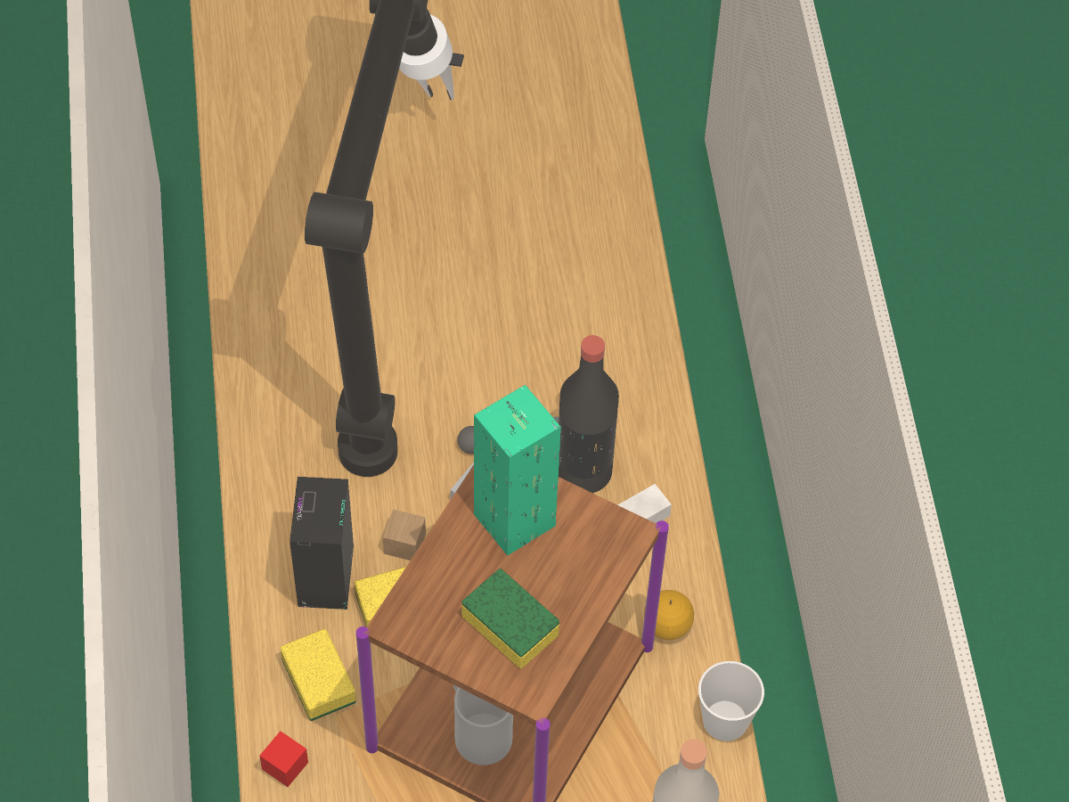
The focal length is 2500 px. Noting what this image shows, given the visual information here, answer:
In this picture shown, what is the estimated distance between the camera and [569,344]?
348.8 centimetres

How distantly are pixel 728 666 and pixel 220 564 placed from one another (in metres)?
1.31

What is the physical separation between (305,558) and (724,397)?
140.8 centimetres

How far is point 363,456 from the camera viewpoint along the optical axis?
10.962 ft

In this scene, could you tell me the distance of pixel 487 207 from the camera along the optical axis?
11.860 feet

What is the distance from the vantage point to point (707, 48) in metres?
4.83

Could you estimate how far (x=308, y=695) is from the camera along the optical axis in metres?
3.15

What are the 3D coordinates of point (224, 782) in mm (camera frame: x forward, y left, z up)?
(3977, 493, -608)

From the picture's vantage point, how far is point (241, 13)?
12.485ft

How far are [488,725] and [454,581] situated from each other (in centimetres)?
21.4

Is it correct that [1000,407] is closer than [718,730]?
No

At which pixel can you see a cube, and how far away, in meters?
[403, 535], 3.266 meters

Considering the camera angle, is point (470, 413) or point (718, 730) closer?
point (718, 730)

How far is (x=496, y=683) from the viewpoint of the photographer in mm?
2854

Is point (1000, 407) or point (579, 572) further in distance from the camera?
point (1000, 407)

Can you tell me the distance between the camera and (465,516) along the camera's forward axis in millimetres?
2973

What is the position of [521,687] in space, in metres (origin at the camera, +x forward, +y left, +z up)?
(2.852, 0.015, -0.327)

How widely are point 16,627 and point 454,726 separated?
1229 mm

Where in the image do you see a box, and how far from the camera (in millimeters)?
(322, 543), 3110 millimeters
